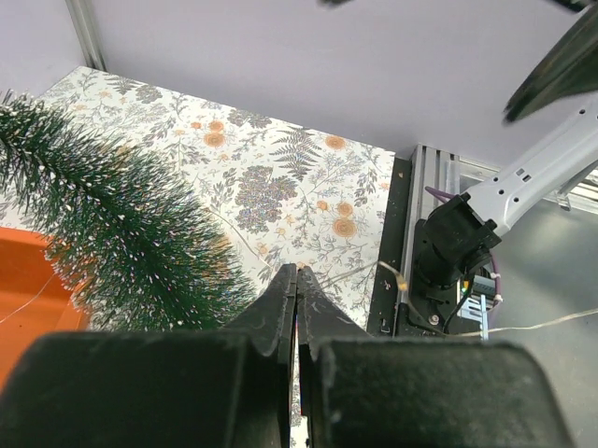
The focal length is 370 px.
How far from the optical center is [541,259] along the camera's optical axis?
617 millimetres

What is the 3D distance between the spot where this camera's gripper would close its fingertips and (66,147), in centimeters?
11.9

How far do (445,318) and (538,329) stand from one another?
0.491 ft

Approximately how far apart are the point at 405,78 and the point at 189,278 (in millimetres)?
614

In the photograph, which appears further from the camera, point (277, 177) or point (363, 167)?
point (363, 167)

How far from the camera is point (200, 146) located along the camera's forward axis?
68.0 cm

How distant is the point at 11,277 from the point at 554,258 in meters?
0.813

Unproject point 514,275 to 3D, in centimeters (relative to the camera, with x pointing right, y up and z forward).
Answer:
(34.9, -7.9, 58.9)

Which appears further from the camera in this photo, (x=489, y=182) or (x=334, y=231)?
(x=334, y=231)

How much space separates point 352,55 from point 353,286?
16.63 inches

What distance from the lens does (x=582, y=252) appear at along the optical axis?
641 mm

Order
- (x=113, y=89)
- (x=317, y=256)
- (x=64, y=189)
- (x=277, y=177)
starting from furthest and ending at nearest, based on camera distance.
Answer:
1. (x=113, y=89)
2. (x=277, y=177)
3. (x=317, y=256)
4. (x=64, y=189)

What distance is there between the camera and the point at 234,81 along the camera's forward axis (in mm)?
766

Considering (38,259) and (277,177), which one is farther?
(277,177)

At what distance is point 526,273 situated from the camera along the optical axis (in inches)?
23.46

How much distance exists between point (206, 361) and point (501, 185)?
18.75 inches

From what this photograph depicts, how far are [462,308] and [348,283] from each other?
0.568 ft

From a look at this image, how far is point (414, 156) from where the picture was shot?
756 millimetres

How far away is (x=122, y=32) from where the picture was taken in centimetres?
74.6

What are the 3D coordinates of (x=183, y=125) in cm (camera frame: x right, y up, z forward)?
(-22.8, 19.9, 70.8)

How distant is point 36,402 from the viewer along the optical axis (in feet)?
0.099

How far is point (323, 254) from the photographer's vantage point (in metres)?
0.569

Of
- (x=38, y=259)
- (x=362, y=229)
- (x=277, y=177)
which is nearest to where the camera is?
(x=38, y=259)

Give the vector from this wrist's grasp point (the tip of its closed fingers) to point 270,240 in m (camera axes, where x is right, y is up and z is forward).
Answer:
(-0.045, -0.001, 0.422)

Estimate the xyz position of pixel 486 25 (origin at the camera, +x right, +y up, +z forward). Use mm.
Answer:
(297, 322, 575)

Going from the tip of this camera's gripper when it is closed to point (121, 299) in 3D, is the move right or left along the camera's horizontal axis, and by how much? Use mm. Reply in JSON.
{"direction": "left", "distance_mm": 96}

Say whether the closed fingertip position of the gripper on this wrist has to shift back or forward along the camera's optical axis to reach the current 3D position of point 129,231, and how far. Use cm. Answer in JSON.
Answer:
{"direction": "forward", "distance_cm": 3.2}
